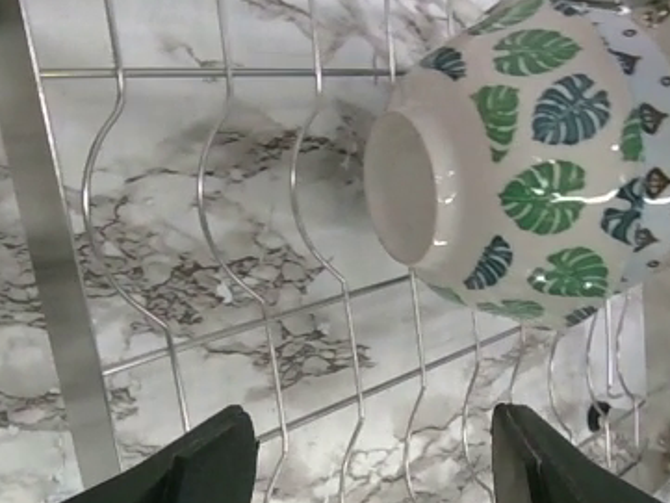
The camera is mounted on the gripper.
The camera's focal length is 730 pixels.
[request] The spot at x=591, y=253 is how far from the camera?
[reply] 232 millimeters
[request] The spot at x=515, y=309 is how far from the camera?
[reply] 252 millimeters
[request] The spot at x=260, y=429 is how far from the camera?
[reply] 307 millimeters
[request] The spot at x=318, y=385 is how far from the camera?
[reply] 328 millimeters
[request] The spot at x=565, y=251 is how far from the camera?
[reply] 231 millimeters
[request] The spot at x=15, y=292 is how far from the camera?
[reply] 244 millimeters
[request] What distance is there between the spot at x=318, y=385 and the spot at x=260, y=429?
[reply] 35 millimeters
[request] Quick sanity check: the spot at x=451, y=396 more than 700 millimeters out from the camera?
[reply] no
